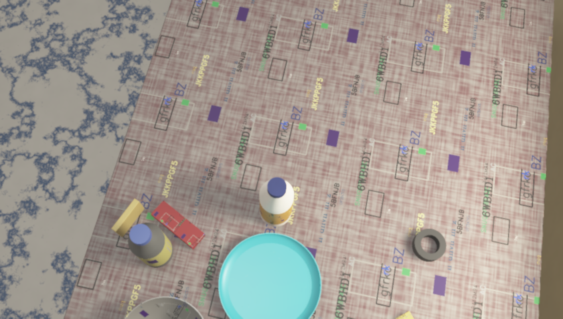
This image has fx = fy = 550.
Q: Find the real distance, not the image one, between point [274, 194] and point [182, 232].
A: 20.5 cm
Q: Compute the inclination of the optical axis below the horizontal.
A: 70 degrees
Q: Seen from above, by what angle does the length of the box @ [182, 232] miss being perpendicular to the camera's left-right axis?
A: 56 degrees
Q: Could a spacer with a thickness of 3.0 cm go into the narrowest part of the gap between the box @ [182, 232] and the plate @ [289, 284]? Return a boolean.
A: true
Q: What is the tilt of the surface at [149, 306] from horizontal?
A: 56 degrees
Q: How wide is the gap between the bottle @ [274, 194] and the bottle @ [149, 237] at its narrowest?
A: 15.9 cm
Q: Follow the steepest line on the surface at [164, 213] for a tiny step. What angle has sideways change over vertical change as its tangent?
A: 90 degrees
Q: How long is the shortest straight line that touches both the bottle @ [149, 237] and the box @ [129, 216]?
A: 3.7 cm
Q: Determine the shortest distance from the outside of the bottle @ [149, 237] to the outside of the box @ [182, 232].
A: 1.3 cm
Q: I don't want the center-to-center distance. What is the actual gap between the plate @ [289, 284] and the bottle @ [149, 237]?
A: 8.8 cm
